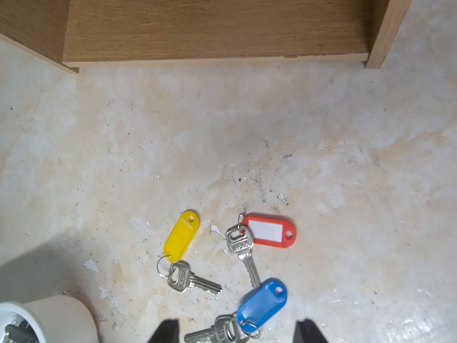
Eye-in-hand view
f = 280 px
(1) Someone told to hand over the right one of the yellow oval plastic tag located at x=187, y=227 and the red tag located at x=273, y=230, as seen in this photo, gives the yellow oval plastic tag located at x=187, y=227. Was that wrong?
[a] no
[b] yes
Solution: b
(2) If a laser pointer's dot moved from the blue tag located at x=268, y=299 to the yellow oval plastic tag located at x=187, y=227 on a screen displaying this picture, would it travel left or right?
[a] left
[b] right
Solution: a
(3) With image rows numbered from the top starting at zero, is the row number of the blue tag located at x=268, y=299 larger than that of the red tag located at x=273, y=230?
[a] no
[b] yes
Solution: b
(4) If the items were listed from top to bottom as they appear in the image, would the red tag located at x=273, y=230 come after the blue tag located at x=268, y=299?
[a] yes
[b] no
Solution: b
